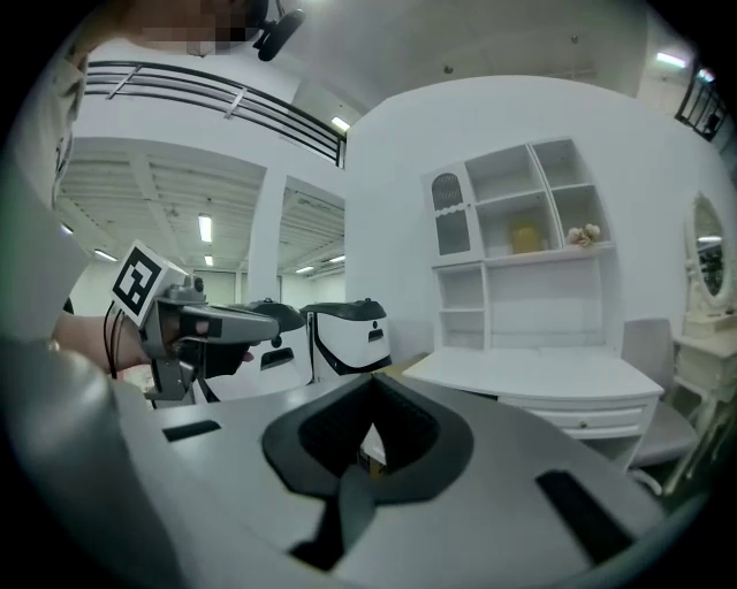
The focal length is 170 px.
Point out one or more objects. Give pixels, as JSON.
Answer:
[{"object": "desk", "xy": [540, 373]}]

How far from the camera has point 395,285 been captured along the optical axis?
1.438 meters

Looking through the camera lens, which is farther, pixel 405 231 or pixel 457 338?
pixel 405 231

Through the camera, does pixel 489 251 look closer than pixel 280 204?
Yes

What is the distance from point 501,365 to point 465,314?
0.440 meters

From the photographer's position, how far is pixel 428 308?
123.0cm

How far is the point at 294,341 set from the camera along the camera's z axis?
0.743m

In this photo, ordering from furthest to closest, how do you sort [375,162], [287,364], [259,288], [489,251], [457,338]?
[375,162]
[259,288]
[457,338]
[489,251]
[287,364]

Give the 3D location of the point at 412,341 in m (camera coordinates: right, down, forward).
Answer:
(0.323, 0.381, 1.313)

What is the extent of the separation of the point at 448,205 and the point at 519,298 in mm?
681

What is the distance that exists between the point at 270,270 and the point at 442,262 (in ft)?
4.309

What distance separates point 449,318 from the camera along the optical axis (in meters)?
1.090

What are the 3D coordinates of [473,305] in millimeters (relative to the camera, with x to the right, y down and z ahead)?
(648, 82, 1010)

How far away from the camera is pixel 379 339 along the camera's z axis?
3.812 ft

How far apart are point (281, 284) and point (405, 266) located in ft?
19.441

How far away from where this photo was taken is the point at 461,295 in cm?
106.7

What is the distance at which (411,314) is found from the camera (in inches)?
52.20

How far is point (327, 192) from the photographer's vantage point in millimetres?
1822
